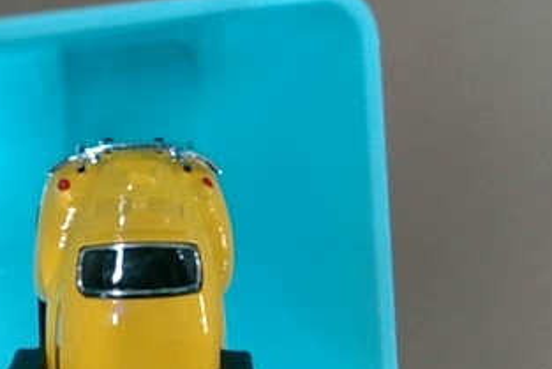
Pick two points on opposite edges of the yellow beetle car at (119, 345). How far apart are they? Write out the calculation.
Actual size: about 3.8 cm
Opposite edges: (46, 345), (223, 345)
Apparent size = 223 - 46 = 177 px
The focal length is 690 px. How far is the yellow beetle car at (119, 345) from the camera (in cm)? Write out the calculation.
Distance = focal length * actual size / apparent size = 690 * 3.8 / 177 = 14.8 cm
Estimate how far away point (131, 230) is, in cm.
14.4
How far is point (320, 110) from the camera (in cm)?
17.6
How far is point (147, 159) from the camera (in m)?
0.16
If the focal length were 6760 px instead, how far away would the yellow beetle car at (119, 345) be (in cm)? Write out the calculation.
Distance = focal length * actual size / apparent size = 6760 * 3.8 / 177 = 145.1 cm
